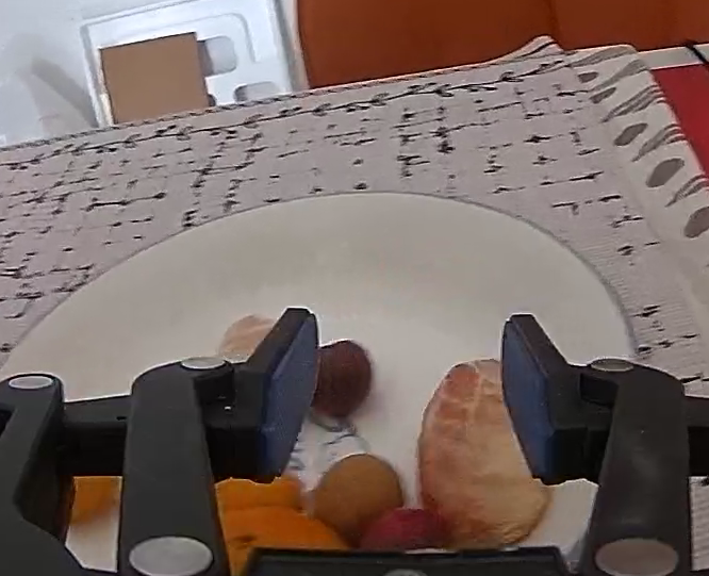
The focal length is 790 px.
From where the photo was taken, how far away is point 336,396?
0.248 m

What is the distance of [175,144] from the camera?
47.1 cm

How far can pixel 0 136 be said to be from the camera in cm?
161.5

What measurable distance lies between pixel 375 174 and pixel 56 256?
165 mm

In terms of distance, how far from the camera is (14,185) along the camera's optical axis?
0.476m

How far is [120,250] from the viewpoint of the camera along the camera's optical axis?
37.5 cm

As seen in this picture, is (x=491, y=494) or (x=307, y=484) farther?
(x=307, y=484)

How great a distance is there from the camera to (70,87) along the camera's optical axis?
5.794 ft

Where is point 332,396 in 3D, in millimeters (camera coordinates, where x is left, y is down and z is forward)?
(7, 34, 248)

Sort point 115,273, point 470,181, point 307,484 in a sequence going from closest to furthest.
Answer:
point 307,484 → point 115,273 → point 470,181

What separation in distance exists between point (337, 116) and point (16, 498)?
40.0 centimetres

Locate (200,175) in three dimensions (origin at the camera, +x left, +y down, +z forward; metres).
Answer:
(0.083, -0.059, 0.420)

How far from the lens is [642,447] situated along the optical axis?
0.254 feet

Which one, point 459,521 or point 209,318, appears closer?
point 459,521

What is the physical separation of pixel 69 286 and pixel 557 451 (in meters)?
0.307

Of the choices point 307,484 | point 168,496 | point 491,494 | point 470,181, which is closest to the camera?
point 168,496

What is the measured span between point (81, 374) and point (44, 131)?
57.96 inches

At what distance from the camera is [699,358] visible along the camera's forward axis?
239mm

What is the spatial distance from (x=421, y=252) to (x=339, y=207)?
0.039 meters

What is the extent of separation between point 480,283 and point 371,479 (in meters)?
0.088

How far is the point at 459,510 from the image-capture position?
188 millimetres

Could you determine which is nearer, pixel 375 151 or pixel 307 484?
pixel 307 484

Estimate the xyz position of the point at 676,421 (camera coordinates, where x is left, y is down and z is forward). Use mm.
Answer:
(-35, 16, 82)
